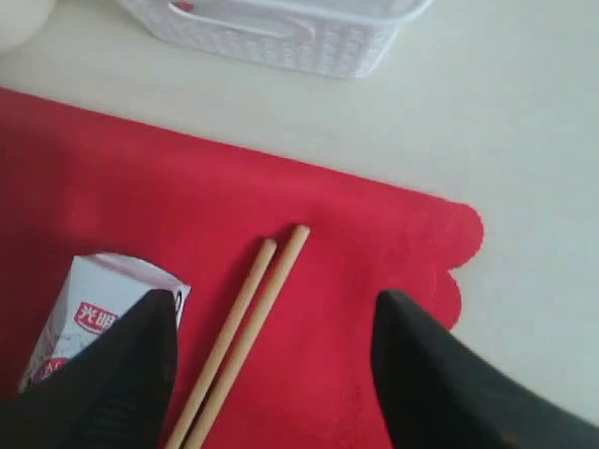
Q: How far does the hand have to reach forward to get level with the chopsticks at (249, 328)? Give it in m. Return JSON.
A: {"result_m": 0.098}
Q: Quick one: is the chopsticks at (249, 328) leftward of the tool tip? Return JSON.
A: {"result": true}
